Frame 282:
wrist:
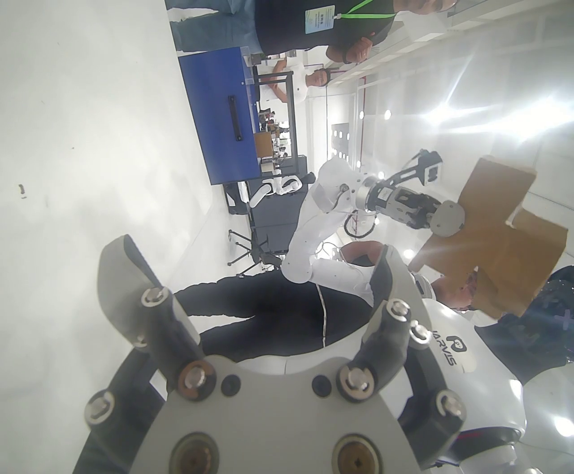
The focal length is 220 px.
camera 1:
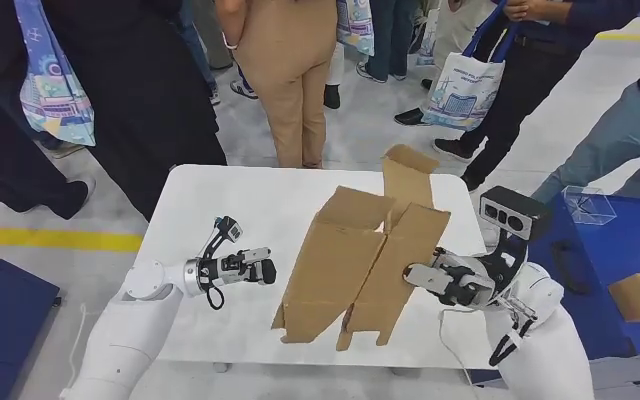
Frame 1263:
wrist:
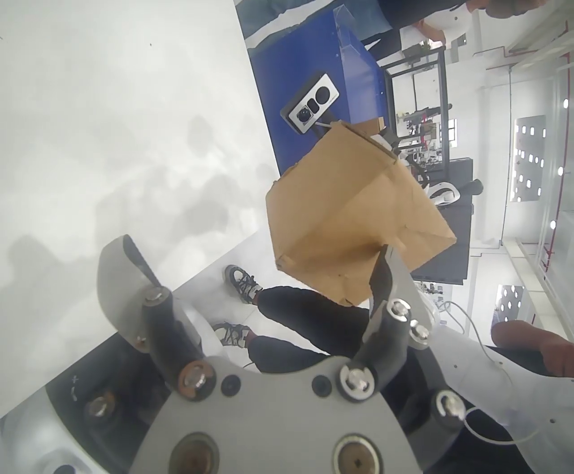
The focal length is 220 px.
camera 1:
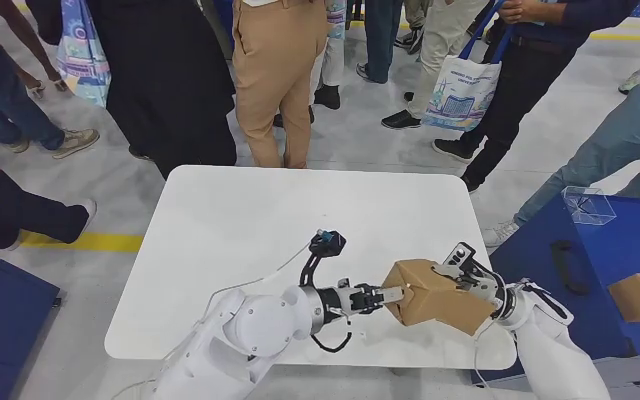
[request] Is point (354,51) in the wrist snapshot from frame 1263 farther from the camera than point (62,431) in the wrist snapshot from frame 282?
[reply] Yes
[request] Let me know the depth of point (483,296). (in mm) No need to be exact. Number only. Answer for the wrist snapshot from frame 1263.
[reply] 5046
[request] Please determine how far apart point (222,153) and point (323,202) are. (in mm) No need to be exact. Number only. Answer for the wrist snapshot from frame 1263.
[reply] 337
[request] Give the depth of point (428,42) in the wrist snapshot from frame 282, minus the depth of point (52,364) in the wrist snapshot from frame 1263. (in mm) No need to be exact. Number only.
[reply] 4407
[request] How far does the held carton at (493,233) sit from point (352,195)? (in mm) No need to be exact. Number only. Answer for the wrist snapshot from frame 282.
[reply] 241
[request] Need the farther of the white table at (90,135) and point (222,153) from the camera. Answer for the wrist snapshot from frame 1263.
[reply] point (222,153)
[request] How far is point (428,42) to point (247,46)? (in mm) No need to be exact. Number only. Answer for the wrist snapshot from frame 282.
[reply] 6293
